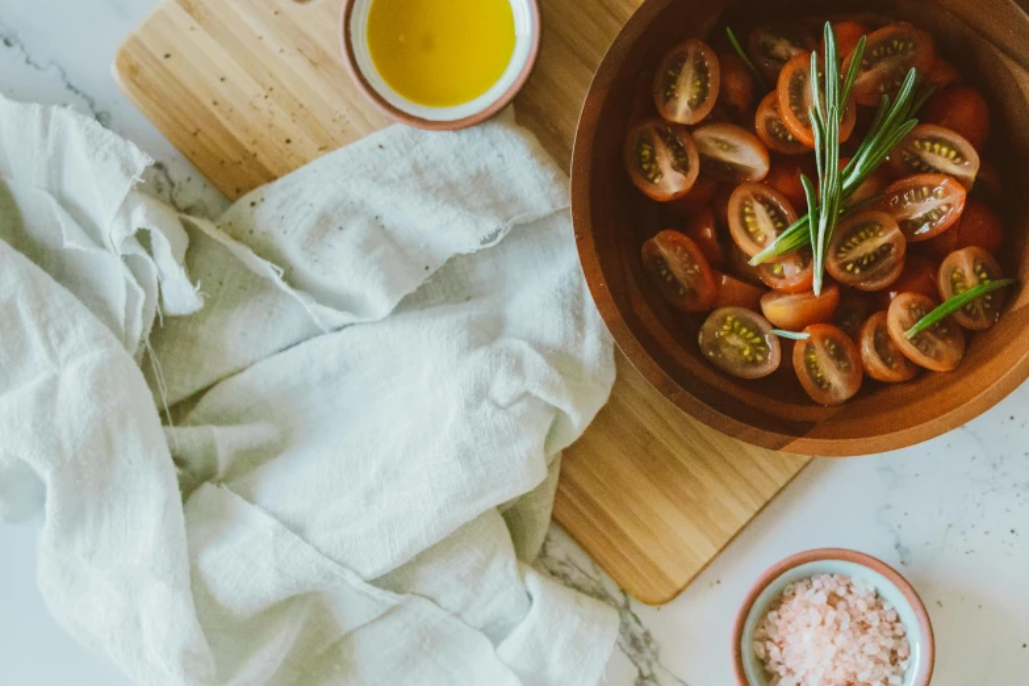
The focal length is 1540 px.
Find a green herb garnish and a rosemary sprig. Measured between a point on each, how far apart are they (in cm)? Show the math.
Green herb garnish: at (956, 305), depth ≈ 51.5 cm
Rosemary sprig: at (861, 162), depth ≈ 50.9 cm
Gap across the image ≈ 5.8 cm
Depth gap = 51.5 - 50.9 = 0.6 cm
Distance = sqrt(gap across the image^2 + depth gap^2) = sqrt(5.8^2 + 0.6^2) = 5.8 cm
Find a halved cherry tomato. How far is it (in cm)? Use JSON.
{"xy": [936, 154], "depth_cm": 52.4}
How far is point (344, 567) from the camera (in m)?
0.560
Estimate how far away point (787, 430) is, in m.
0.532
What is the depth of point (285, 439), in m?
0.579
